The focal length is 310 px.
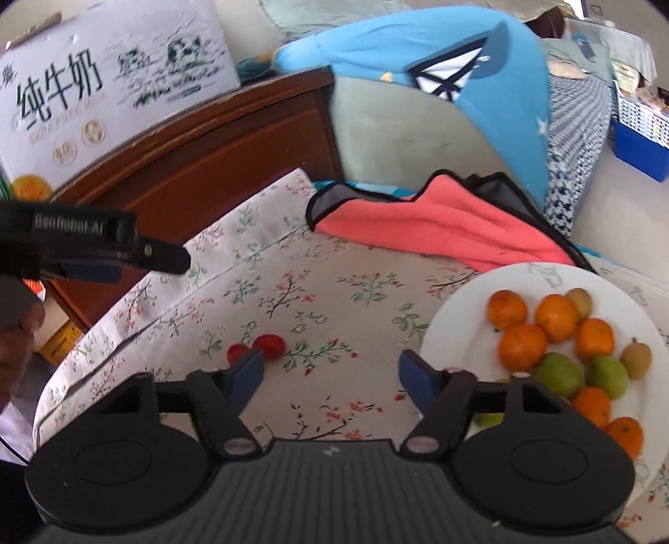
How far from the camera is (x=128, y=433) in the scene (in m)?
0.052

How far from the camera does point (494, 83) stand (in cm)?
22.8

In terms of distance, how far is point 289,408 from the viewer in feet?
0.651

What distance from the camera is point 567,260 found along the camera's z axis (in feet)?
0.697

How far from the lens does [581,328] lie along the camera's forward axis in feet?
0.516

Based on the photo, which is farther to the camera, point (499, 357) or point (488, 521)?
point (499, 357)

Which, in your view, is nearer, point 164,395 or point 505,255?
point 164,395

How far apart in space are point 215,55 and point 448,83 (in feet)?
1.023

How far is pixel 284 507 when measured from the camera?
40 mm

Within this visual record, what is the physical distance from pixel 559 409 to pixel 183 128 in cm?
37.5

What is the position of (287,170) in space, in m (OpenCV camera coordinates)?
(-0.061, -0.155, 0.418)

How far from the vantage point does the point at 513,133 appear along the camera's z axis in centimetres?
24.9

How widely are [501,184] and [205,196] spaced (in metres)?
0.338

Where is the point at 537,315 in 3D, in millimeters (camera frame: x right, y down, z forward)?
(141, 24, 178)

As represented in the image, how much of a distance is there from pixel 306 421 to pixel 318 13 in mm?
821

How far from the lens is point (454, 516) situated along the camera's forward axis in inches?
1.43

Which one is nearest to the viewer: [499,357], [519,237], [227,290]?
[499,357]

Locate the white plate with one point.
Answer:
[456, 318]
